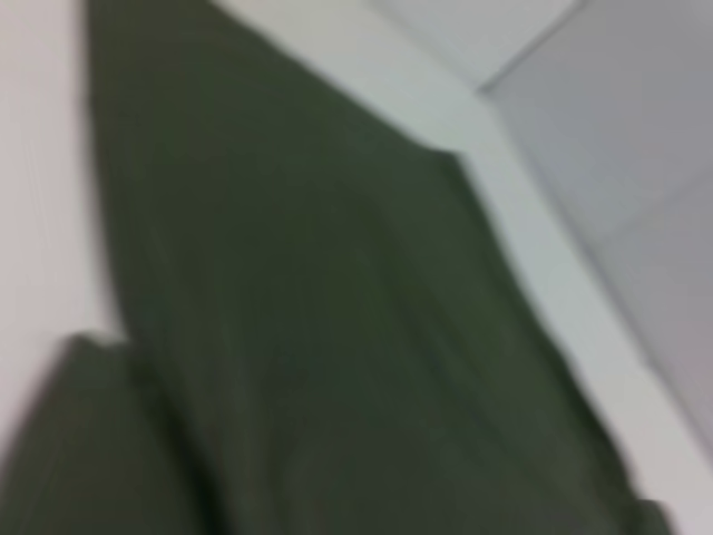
1. Between the surface at <467, 288> and the surface at <510, 506>, what's closest to the camera?
A. the surface at <510, 506> B. the surface at <467, 288>
A. the surface at <510, 506>
2. What's the depth to the surface at <257, 381>?
A. 122 cm B. 52 cm C. 79 cm D. 33 cm
D. 33 cm
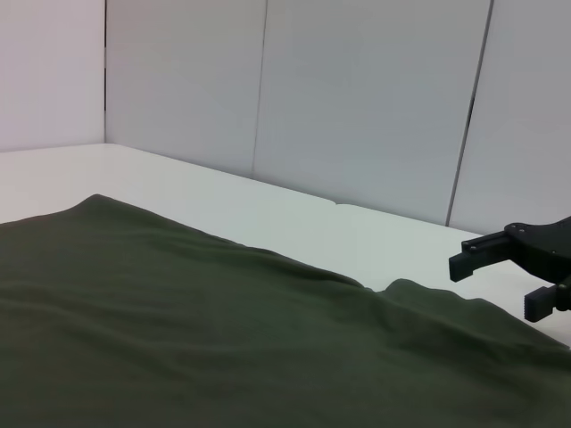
3. Between the surface at <152, 371> and the surface at <368, 86>, what's closest to the camera?
A. the surface at <368, 86> B. the surface at <152, 371>
B. the surface at <152, 371>
4. What's the depth to the surface at <402, 42>?
A. 52 cm B. 87 cm
B. 87 cm
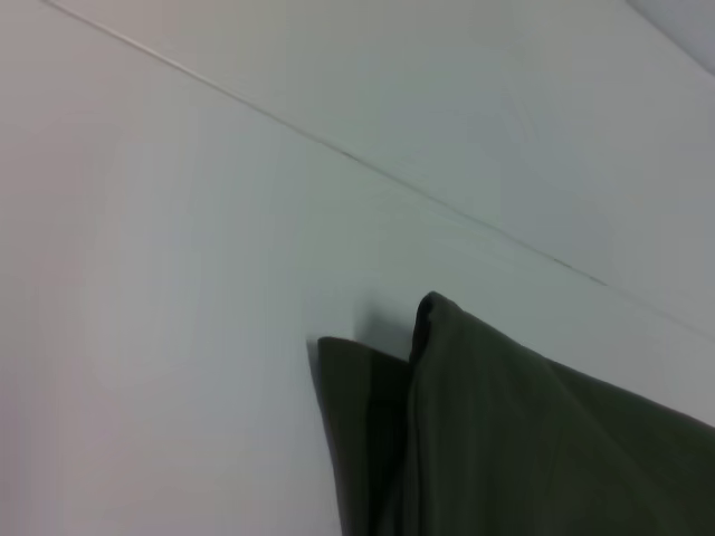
5. Between the surface at <570, 118> and the surface at <459, 69>, what's closest to the camera?
A. the surface at <459, 69> B. the surface at <570, 118>
A. the surface at <459, 69>
6. What's the depth to the surface at <482, 460>?
A. 25 cm B. 49 cm
A. 25 cm
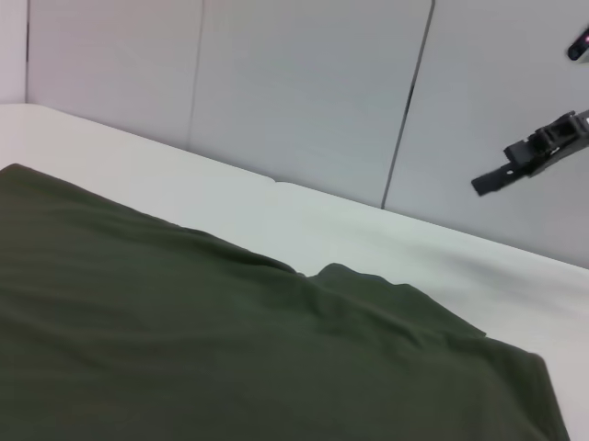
7. Between the surface at <51, 93> and the surface at <434, 23>, what's closest to the camera?
A. the surface at <51, 93> B. the surface at <434, 23>
B. the surface at <434, 23>
8. What's the depth to the surface at <213, 187>?
A. 378 cm B. 87 cm C. 182 cm
B. 87 cm
